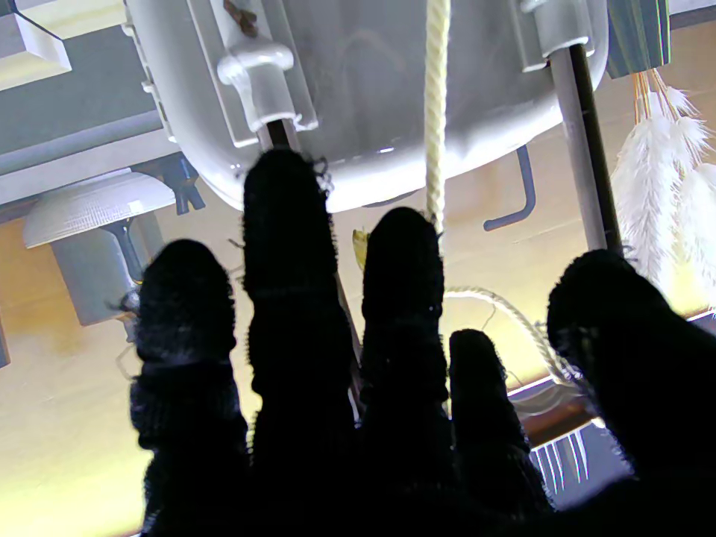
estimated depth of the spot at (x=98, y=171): 16.4 inches
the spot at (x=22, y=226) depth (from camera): 16.2 inches
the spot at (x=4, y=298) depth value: 16.2 inches
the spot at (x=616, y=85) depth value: 16.7 inches
